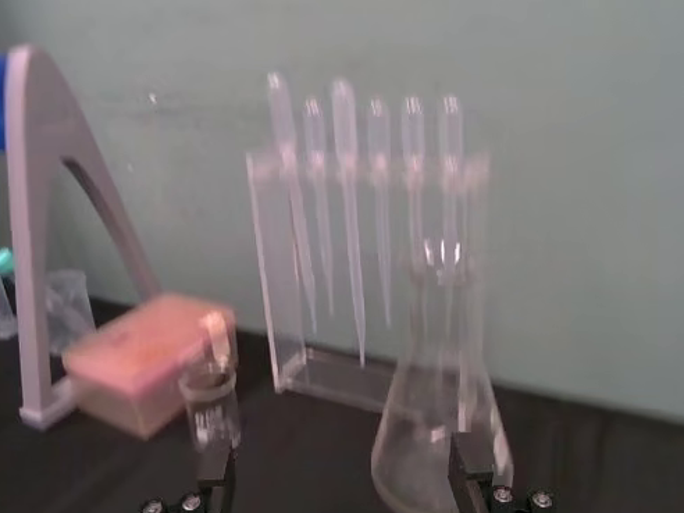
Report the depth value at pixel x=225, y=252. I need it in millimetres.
Roughly 871 mm.

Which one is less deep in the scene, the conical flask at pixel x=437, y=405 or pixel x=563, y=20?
The conical flask at pixel x=437, y=405.

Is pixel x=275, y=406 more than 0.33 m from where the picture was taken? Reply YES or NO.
YES.

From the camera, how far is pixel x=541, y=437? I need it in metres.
Roughly 0.376 m.

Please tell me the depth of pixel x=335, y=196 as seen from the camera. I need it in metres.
Roughly 0.384 m.

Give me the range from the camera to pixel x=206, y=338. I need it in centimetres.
Roughly 43.7 cm.

